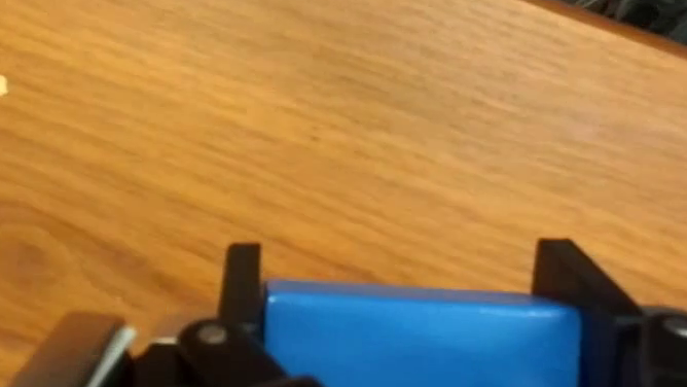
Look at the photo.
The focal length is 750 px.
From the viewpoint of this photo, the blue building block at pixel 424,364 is 14.1 centimeters away.
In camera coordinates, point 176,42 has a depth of 21.7 centimeters.
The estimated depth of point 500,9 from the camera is 22.4 centimeters.
